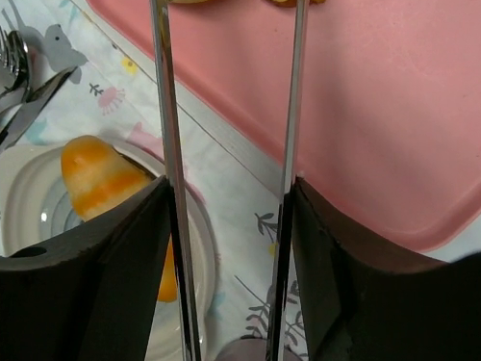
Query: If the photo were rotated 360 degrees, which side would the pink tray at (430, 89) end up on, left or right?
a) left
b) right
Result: b
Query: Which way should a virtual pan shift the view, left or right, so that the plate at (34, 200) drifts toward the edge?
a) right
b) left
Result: a
